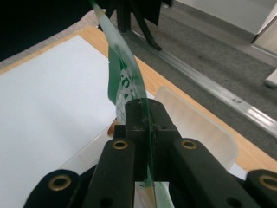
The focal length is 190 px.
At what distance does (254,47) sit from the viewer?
143.4 cm

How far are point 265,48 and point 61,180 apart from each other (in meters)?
1.71

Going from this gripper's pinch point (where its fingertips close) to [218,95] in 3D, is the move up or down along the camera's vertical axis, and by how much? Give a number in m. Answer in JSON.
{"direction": "up", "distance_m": 0.057}

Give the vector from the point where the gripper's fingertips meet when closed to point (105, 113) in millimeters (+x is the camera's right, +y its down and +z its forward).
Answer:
(-63, 10, 231)

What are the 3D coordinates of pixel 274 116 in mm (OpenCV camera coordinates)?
(768, 71, 1118)

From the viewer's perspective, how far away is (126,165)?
0.197 ft

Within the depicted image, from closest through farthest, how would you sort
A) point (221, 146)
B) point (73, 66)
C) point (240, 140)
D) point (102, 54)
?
point (221, 146)
point (240, 140)
point (73, 66)
point (102, 54)

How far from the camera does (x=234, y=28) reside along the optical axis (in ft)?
4.85

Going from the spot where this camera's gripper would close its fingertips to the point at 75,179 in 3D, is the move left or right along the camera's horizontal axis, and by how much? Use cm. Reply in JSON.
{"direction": "left", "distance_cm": 2.1}

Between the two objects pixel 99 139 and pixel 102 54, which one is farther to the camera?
pixel 102 54

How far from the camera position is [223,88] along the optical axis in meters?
1.23

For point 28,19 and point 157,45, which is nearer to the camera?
point 28,19

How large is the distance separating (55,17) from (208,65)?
3.560 feet

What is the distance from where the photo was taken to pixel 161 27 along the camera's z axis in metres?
1.57

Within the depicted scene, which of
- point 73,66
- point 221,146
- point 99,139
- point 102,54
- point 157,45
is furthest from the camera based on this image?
point 157,45

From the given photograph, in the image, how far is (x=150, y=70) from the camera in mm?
426

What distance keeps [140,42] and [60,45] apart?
1.11 meters

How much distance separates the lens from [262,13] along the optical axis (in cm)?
129.6

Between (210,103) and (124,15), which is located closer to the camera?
(210,103)

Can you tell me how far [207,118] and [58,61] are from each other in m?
0.34

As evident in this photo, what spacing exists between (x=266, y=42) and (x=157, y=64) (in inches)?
33.39

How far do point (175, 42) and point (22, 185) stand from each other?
1.42 metres

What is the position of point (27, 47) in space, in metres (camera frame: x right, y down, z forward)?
(-0.730, -0.372, 1.181)

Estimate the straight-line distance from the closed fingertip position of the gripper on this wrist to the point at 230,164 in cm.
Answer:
14.0

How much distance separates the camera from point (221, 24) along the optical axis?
1527 mm

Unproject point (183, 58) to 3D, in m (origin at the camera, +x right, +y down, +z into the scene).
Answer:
(0.323, -0.326, 1.372)

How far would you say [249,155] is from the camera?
1.047 ft
